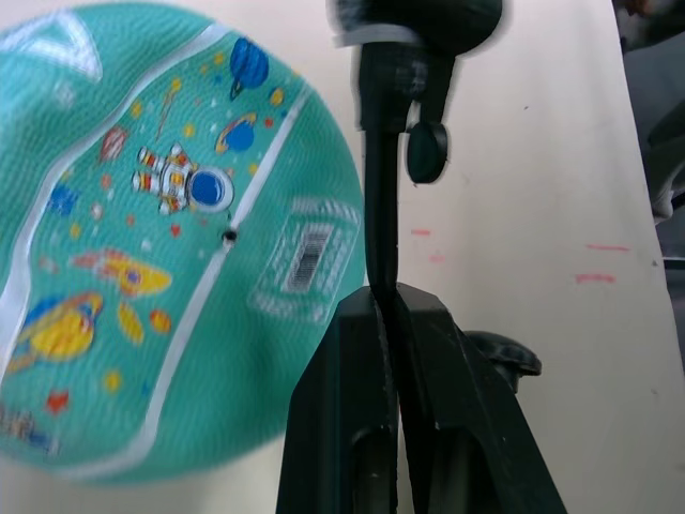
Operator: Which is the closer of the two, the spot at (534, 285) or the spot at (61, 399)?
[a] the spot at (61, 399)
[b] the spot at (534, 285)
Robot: a
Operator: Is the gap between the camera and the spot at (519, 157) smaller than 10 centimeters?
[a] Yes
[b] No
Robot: b
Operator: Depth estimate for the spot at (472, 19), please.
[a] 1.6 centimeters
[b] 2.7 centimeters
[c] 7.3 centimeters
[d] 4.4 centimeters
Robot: c
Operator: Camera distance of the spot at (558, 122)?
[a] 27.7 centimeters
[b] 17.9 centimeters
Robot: a
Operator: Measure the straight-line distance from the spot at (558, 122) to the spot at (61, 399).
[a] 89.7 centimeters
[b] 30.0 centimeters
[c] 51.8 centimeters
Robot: b
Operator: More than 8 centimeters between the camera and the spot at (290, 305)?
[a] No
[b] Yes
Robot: b
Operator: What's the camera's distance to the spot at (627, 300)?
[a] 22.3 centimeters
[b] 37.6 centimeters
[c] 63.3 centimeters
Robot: a
